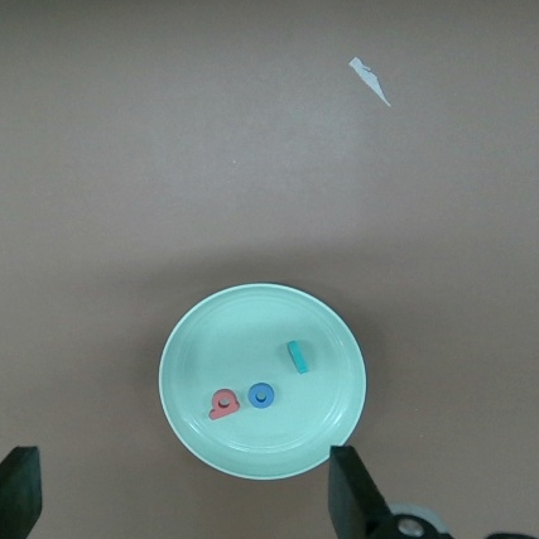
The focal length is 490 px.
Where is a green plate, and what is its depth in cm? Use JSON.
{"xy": [229, 342], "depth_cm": 48.7}
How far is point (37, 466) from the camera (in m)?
0.148
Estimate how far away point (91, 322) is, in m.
0.500
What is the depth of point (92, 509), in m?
0.534
